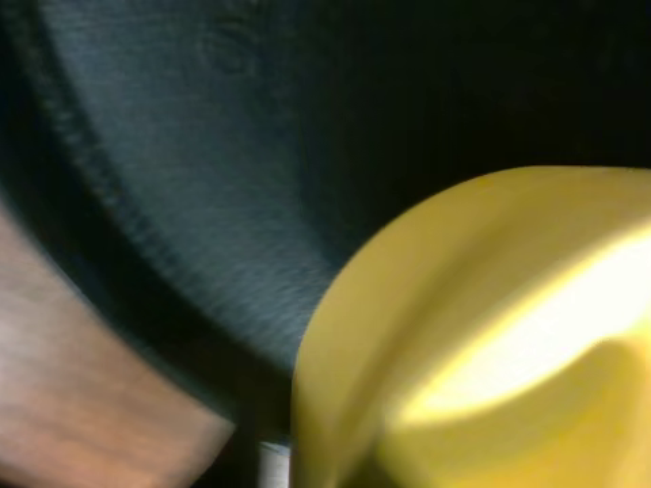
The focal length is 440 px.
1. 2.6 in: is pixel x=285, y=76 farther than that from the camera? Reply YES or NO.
YES
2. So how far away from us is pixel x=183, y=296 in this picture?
about 15.1 cm
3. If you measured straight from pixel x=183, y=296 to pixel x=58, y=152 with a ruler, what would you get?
about 6.1 cm
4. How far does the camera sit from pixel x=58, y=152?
about 12.7 cm
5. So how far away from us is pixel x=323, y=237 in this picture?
about 13.9 cm
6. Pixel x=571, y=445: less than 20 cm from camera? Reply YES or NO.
YES
